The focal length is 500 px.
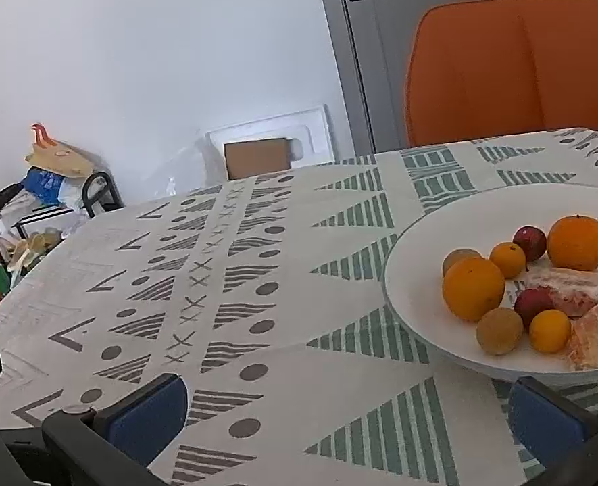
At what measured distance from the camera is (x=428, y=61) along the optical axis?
29.43 inches

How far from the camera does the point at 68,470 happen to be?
7.5 centimetres

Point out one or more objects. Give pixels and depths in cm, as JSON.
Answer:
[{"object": "orange chair", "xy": [540, 65], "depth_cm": 75.7}]

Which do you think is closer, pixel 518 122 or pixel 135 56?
pixel 518 122

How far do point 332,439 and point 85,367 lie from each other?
8.58 inches

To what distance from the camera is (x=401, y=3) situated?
1560 mm

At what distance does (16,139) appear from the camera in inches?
77.44

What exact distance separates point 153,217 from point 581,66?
2.364ft

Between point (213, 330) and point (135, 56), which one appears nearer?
point (213, 330)

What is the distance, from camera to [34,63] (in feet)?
5.92

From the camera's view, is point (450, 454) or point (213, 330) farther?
point (213, 330)

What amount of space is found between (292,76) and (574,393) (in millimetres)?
1663

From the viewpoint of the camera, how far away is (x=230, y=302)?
0.39m

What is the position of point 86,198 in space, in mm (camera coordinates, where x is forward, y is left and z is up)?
(1834, 829, 175)

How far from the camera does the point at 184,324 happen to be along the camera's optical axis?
0.38 meters

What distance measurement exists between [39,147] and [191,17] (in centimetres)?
82.3

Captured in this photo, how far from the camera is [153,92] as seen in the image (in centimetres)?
182.2

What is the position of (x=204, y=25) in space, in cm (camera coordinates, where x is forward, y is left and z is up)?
(168.4, 35.3, 78.3)
